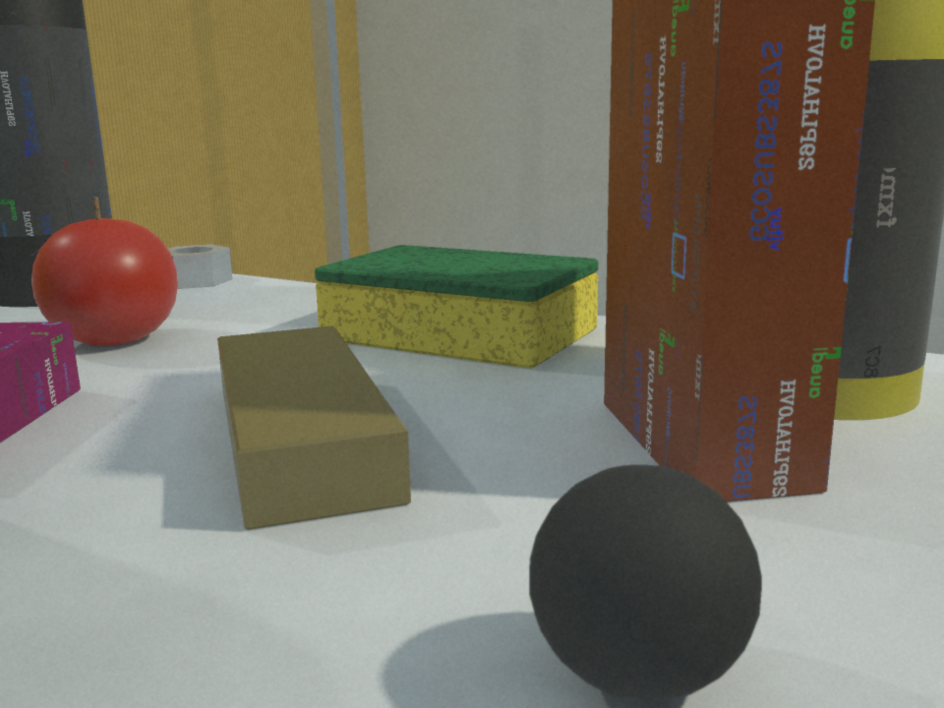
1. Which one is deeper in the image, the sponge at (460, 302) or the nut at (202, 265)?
the nut
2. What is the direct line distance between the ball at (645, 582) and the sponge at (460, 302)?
23.8 cm
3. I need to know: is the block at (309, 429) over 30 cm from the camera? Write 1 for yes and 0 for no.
0
